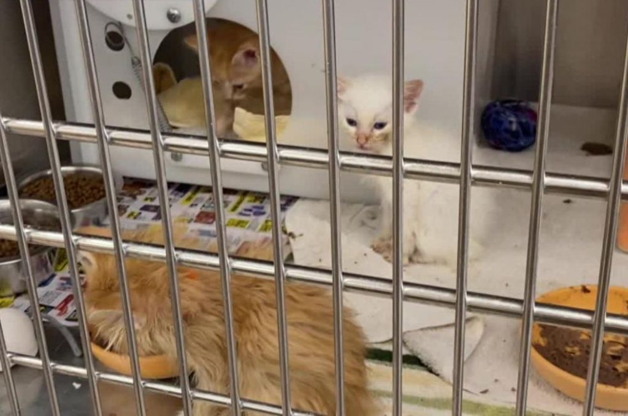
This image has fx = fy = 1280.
In the real world, how wide is the stainless steel food bowl at (84, 211)? Answer in feet. 0.4 feet
Does a 0.1 feet opening suffice to grasp the blue yarn ball at (509, 125) across its width? no
For the log: distance between the orange plastic bowl at (145, 364) and the stainless steel food bowl at (84, 211)? Answer in feet. 1.5 feet
